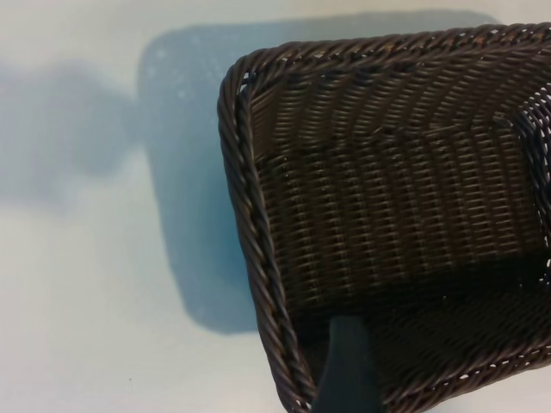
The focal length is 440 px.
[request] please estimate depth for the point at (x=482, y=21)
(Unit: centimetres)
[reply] Around 33.0 centimetres
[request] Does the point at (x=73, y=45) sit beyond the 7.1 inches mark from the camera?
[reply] Yes
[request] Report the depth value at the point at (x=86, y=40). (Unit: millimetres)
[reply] Around 247 millimetres
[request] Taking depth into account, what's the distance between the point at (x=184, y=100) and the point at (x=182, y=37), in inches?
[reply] Around 1.5 inches
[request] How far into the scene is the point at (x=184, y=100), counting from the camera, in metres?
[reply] Around 0.262 metres
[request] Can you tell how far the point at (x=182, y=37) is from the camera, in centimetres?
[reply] Around 26.3 centimetres
